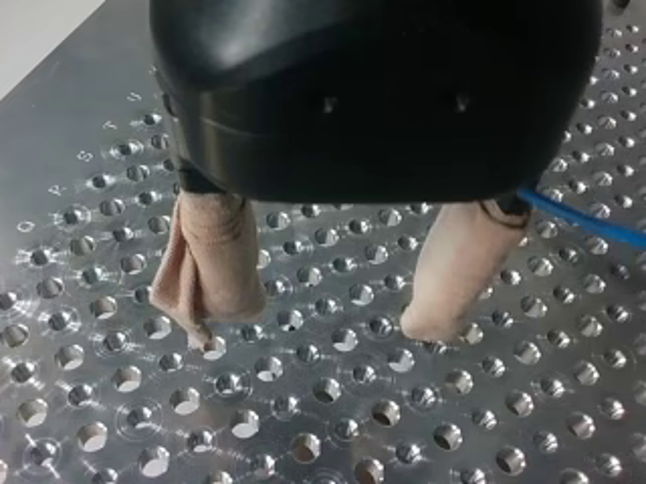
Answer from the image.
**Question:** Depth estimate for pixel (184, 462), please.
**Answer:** ~17.9 centimeters

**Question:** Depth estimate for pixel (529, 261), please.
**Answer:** ~24.2 centimeters

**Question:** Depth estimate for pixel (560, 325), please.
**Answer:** ~22.4 centimeters

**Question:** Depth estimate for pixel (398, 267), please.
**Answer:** ~23.2 centimeters

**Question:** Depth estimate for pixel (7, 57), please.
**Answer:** ~28.1 centimeters

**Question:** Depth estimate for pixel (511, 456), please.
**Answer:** ~19.2 centimeters

